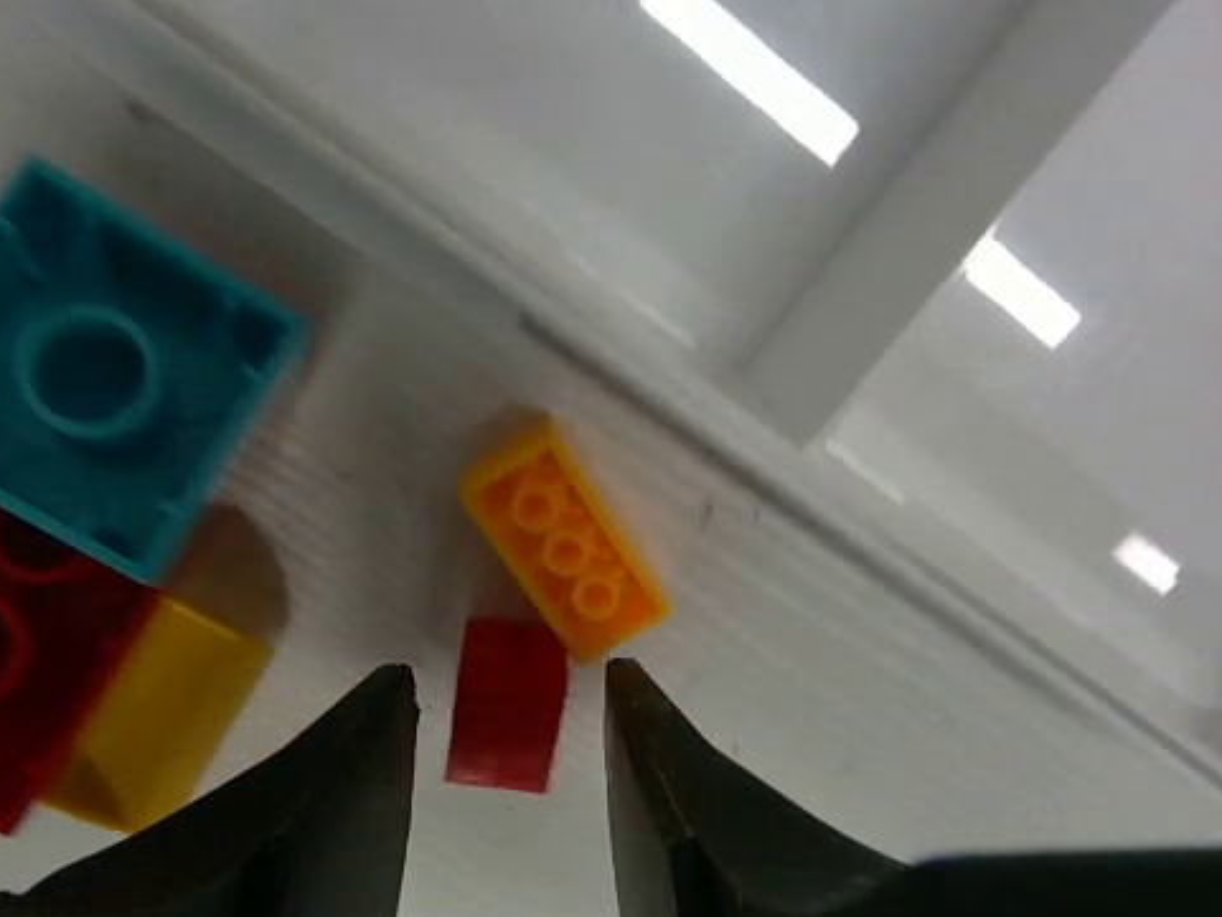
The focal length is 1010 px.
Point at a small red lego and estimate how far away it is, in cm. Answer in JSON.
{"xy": [514, 661], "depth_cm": 14.9}
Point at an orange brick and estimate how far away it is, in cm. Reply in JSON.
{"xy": [529, 496], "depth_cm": 13.9}
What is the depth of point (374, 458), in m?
0.14
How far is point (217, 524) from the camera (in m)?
0.15
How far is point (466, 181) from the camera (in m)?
0.12
